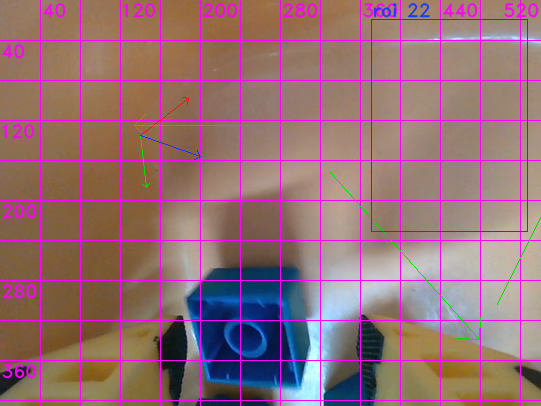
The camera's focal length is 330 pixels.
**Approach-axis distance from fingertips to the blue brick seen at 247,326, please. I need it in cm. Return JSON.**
{"answer_cm": 1.1}

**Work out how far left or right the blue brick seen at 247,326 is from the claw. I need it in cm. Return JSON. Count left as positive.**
{"left_cm": 0.8}

